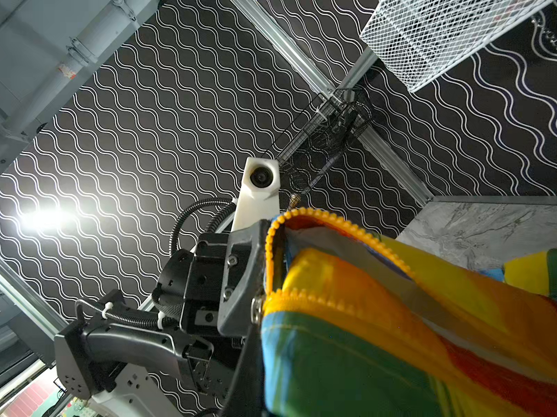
- Range to the orange zipper seen at (x=320, y=214) in cm?
- I'd say 9.1 cm.
- Seen from the camera, which is farther off, pixel (x=31, y=263) or pixel (x=533, y=134)?
- Pixel (x=31, y=263) is further.
- How far off is pixel (x=14, y=184) from whoever took this picture in cm?
- Close to 62.5 cm.
- Which is closer to the camera if you compare pixel (x=297, y=289) and pixel (x=82, y=153)?
- Pixel (x=297, y=289) sits closer.
- Looking at this photo, what's the depth of pixel (x=456, y=231) in cm?
- About 53.1 cm from the camera.
- the camera and pixel (x=203, y=27) more than 90 cm apart? True or false?
- False.
